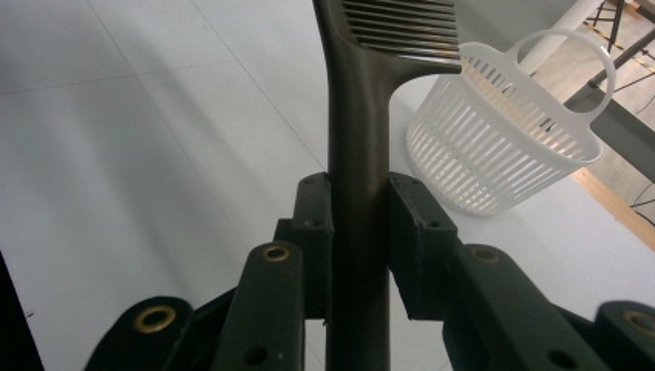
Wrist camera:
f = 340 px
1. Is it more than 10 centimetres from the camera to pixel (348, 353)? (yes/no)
No
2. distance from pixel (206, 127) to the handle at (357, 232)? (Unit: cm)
Estimated: 21 centimetres.
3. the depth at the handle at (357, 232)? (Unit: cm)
Roughly 9 centimetres from the viewpoint.
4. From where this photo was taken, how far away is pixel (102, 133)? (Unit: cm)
Somewhere near 23 centimetres.
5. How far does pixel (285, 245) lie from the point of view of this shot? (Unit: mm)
Looks like 73 millimetres.
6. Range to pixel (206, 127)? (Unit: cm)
Looks like 26 centimetres.
